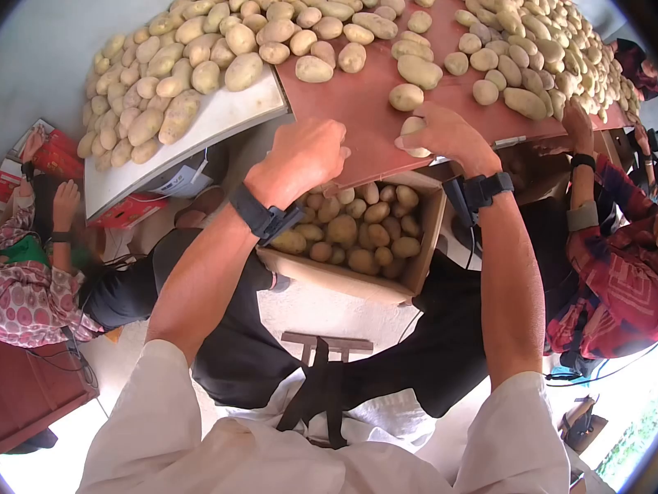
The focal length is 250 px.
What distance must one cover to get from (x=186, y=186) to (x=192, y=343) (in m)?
0.532

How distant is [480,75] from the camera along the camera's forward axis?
379 millimetres

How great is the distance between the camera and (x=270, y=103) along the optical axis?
406 millimetres

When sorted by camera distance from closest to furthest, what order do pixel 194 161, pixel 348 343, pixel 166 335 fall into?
1. pixel 166 335
2. pixel 194 161
3. pixel 348 343

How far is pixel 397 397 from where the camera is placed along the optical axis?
1.155 ft

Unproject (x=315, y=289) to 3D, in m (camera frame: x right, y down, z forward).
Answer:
(-0.042, 0.137, 0.805)

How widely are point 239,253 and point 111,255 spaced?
101.0 cm

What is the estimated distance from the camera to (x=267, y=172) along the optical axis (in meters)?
0.240

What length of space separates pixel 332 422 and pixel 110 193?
0.664 metres

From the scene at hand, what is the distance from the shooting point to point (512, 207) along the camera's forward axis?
0.746 ft

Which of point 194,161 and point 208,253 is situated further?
point 194,161

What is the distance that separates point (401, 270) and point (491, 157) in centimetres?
50.4

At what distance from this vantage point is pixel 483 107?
1.279ft

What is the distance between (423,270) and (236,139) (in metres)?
0.701

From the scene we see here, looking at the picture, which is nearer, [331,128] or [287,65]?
[331,128]

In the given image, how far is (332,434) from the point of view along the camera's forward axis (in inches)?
12.48

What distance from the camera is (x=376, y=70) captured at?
15.28 inches

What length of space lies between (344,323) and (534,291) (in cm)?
66.2

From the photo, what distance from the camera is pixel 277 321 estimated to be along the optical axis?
823 millimetres

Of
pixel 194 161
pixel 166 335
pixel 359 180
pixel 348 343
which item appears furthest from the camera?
pixel 348 343

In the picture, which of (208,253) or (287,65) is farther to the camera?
(287,65)

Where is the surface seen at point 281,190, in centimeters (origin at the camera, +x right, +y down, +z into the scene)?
(-4.6, -5.5, 23.7)

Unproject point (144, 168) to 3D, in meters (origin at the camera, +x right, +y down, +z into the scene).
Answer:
(-0.384, -0.168, 0.405)
